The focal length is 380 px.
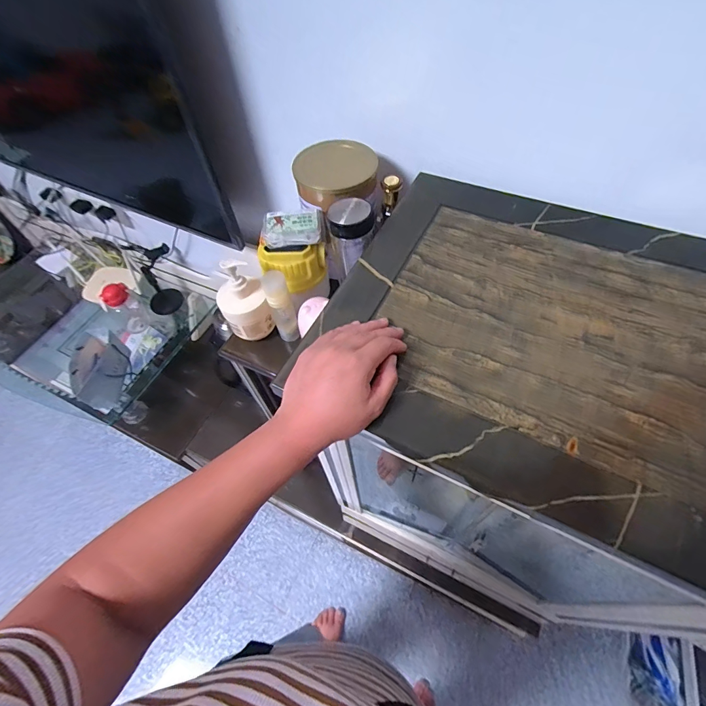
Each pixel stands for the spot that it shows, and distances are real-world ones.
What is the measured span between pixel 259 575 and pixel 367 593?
1.235ft

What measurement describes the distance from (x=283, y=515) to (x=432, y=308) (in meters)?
1.19

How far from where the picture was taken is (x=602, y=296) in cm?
46.1

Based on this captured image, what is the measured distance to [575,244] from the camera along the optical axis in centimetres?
51.0

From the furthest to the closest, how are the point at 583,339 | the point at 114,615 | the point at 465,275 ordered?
the point at 465,275 → the point at 583,339 → the point at 114,615

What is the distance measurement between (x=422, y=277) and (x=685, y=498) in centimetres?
34.2

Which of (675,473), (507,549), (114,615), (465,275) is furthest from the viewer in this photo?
(507,549)

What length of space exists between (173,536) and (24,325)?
228.1cm

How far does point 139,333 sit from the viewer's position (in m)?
1.34

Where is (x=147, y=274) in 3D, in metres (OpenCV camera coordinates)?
(-0.678, -0.258, 1.262)

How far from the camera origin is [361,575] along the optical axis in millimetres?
1294

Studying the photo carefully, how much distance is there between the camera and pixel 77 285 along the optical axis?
4.794 feet

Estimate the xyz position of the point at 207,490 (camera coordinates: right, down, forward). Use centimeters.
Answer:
(-13.2, 12.5, 34.6)

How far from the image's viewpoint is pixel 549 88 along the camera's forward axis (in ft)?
2.72

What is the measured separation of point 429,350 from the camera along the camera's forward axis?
43.7 cm

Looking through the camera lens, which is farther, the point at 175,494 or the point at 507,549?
the point at 507,549

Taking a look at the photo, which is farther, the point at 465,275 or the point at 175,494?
the point at 465,275

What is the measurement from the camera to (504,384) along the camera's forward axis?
408mm

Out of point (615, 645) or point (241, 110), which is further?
point (615, 645)

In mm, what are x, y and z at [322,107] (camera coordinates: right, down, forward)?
(-63, -507, 793)

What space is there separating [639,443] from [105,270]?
61.71 inches

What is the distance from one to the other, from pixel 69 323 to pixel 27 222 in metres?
0.38

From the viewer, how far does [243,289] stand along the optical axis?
1.842 ft
